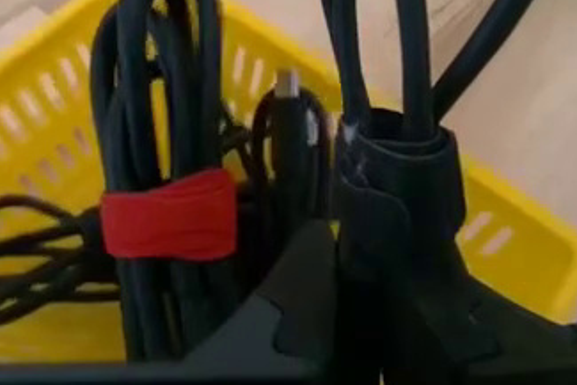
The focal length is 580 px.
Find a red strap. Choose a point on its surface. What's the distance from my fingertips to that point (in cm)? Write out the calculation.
Where the fingertips would meet: at (356, 253), depth ≈ 11.0 cm
Red strap: at (165, 213), depth ≈ 11.8 cm
Ahead = object depth − fingertip depth = 11.8 − 11.0 = 0.8 cm
Right of the fingertips ≈ -3.8 cm
Down from the fingertips ≈ -0.7 cm
Total distance = √(ahead² + right² + down²) = √(0.8² + (-3.8)² + (-0.7)²) = 3.9 cm
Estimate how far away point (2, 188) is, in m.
0.164
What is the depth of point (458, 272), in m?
0.083
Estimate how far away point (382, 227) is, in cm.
8.7
